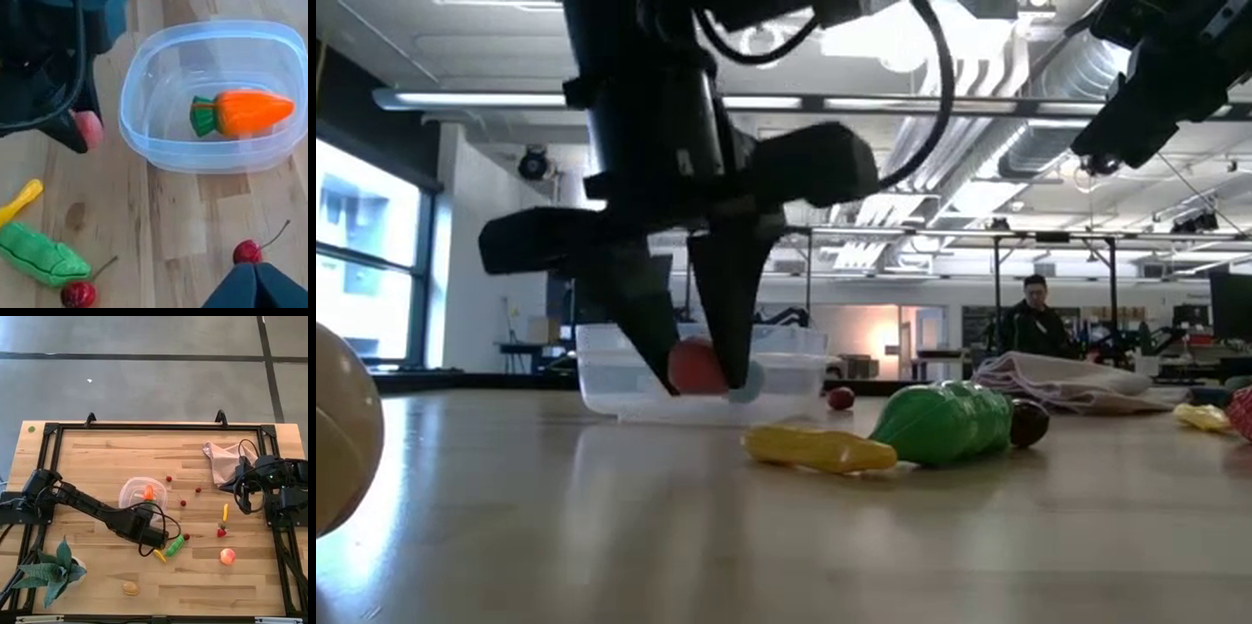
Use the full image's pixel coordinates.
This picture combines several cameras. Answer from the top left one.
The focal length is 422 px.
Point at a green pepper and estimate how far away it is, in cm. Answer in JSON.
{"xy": [36, 254], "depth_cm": 31.7}
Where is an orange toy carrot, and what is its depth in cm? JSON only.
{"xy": [241, 111], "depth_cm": 37.8}
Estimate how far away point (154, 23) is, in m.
0.538
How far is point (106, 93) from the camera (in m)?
0.466
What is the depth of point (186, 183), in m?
0.380
